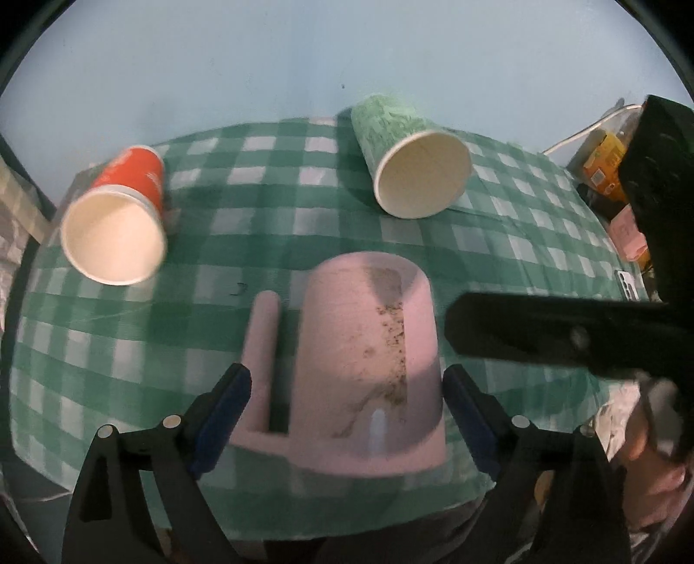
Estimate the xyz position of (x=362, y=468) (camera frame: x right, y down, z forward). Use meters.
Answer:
(0.006, 0.062, 0.080)

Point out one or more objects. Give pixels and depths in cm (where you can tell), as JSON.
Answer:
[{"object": "green checked cloth", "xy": [130, 347], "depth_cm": 14.4}, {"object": "pink mug", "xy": [369, 369], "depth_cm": 9.5}, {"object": "orange paper cup", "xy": [117, 225]}, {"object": "green paper cup", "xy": [412, 165], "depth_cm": 21.8}]

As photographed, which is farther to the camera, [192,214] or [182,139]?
[182,139]

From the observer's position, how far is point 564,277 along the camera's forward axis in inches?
8.88

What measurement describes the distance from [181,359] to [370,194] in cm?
20.2

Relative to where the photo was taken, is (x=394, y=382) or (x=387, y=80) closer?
(x=394, y=382)

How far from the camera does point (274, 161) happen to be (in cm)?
23.7

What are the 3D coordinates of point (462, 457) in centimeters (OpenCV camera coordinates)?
(7.9, 11.2, 14.3)

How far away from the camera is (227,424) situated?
8.2 centimetres

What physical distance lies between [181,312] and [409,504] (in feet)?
0.657

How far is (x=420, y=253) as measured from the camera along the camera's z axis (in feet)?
0.683

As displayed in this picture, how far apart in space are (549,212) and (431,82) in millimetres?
231

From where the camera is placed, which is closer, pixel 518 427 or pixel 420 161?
pixel 518 427

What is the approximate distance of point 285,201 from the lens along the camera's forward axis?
213 mm

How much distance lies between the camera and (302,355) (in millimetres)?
108

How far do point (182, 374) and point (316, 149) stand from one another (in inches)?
9.50

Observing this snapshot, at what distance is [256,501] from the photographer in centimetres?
11.8

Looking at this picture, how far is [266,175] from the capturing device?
226mm
